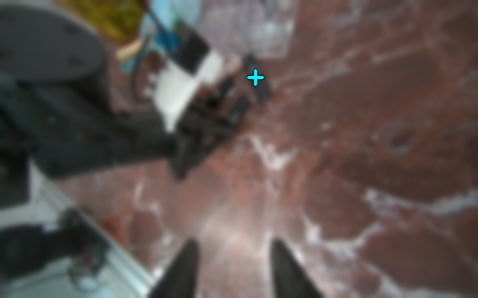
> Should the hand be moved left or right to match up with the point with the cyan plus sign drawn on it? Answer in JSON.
{"estimate": "right"}
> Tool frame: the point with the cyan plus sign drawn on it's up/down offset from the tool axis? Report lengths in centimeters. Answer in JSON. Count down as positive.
{"down_cm": -6.6}
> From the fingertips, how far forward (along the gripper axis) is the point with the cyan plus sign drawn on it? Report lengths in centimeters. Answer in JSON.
{"estimate_cm": 20.7}
